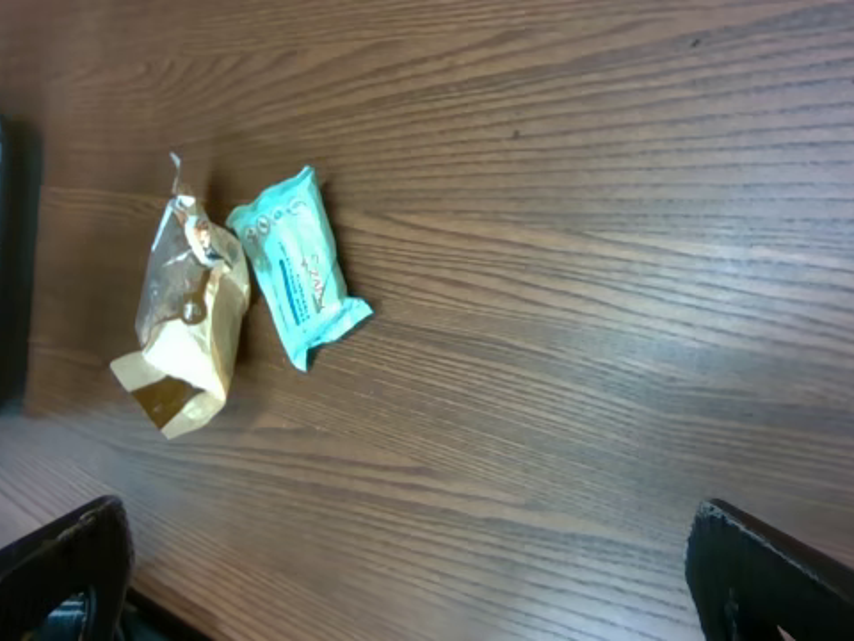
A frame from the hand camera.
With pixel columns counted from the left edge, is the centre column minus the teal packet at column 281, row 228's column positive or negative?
positive
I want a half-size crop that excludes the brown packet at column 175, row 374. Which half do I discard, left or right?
left
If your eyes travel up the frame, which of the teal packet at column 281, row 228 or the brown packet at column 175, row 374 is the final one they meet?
the teal packet
